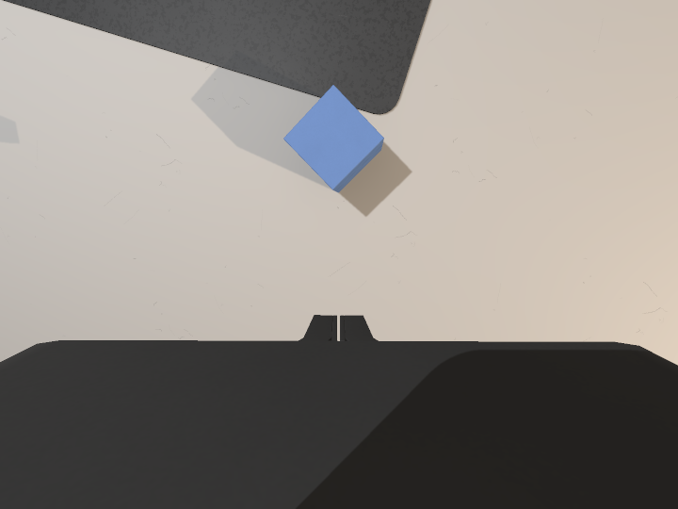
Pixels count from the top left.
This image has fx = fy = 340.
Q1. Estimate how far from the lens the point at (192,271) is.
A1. 28.7 centimeters

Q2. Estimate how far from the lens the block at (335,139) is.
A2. 21.9 centimeters

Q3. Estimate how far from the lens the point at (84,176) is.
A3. 28.4 centimeters

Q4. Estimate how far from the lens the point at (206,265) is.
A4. 28.5 centimeters

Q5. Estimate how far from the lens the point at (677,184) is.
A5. 24.7 centimeters

